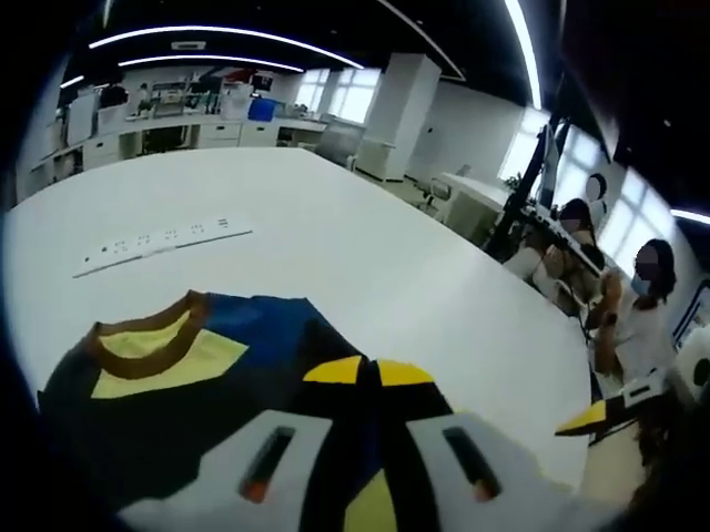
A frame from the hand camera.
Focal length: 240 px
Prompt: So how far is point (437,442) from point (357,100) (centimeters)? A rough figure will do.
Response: 580

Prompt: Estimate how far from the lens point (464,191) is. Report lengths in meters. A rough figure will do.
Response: 1.79

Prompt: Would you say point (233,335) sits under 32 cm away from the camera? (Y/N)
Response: Y

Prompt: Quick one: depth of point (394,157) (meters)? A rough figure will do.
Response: 3.78

